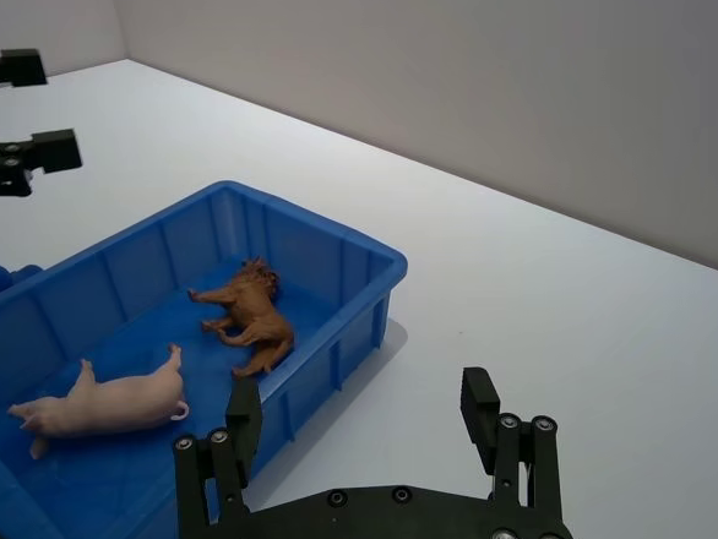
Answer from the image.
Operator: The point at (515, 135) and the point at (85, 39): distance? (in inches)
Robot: Approximately 28.9 in.
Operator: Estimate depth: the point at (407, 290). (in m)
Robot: Approximately 0.400 m.
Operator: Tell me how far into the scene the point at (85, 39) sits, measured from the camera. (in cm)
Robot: Approximately 79.3 cm.
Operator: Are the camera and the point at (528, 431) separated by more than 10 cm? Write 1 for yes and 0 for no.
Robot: 1
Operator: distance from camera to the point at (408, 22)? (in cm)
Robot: Approximately 50.6 cm.
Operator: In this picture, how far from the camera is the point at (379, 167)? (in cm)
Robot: Approximately 56.2 cm.
